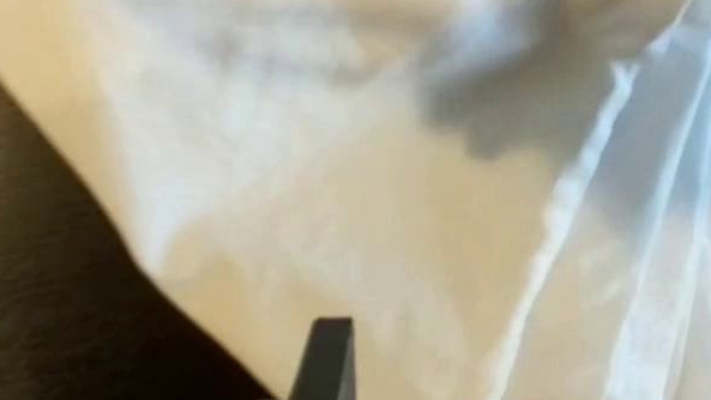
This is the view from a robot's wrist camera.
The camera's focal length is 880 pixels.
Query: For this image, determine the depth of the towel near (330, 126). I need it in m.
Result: 0.276
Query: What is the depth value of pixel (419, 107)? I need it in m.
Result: 0.279
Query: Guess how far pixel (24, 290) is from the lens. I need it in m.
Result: 0.300
